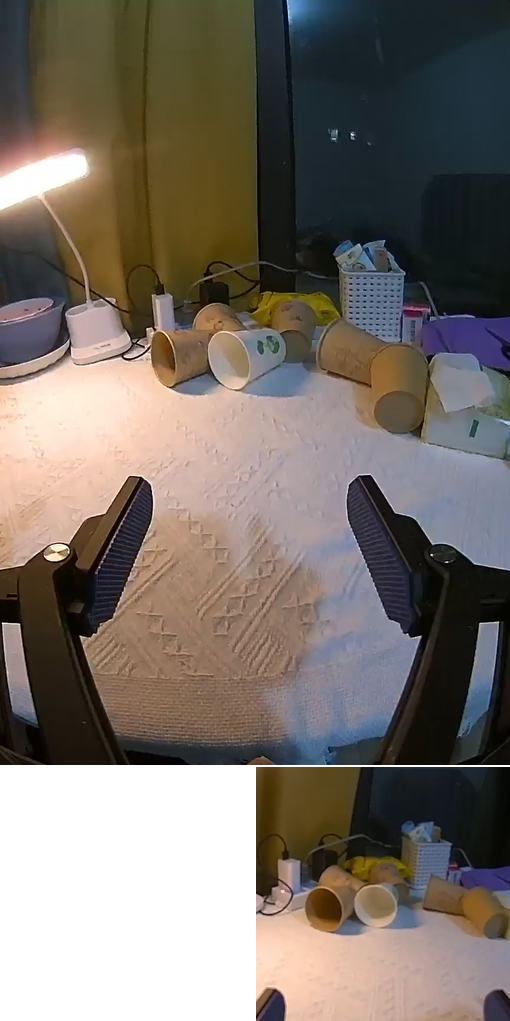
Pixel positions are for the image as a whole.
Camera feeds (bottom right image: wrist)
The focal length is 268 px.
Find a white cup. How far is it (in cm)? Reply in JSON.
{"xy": [377, 904], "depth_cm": 43.7}
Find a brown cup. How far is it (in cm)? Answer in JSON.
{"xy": [328, 905], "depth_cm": 44.5}
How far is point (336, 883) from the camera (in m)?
0.482
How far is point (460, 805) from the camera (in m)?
0.906
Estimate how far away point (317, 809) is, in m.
0.502
